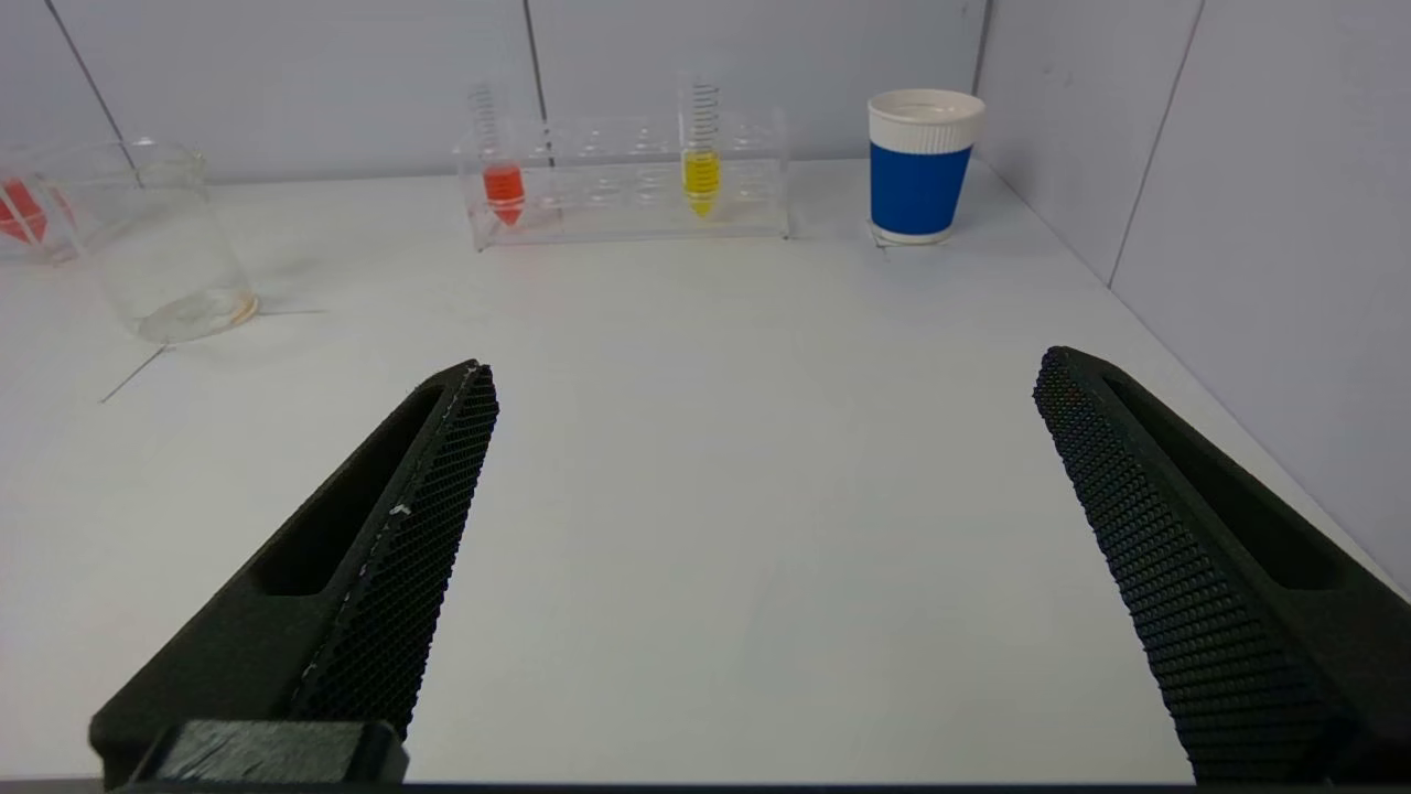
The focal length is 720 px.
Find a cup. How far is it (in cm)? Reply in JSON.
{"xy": [918, 145], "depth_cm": 46.7}
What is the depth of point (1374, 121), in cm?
26.8
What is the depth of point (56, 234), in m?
0.559
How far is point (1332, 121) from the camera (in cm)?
28.5
